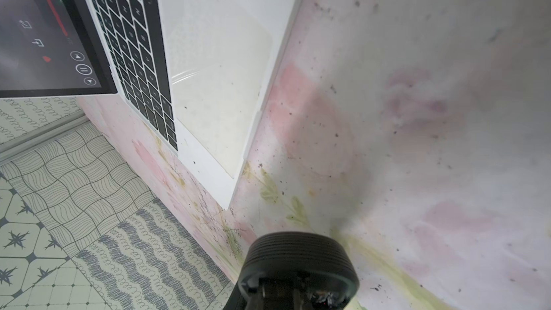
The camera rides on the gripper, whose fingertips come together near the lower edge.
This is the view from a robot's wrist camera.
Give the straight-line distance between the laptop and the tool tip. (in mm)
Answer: About 163 millimeters from the laptop.
